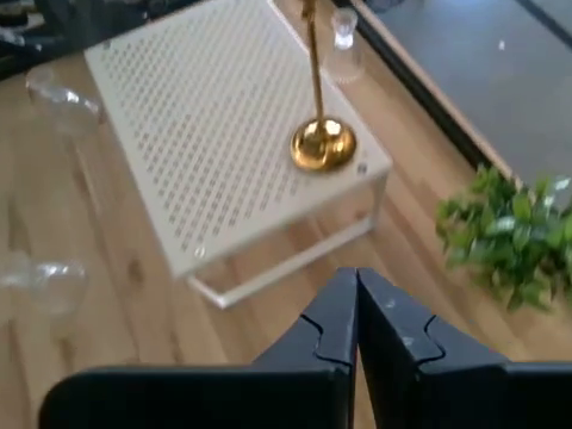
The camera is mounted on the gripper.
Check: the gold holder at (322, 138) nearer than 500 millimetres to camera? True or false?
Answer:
true
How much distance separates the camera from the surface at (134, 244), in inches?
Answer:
21.4 inches
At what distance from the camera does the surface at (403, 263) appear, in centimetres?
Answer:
48.0 centimetres
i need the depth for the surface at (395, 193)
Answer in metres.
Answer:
0.522 metres
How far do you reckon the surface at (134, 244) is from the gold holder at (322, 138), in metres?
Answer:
0.315 metres
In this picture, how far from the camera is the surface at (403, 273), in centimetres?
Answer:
47.5 centimetres
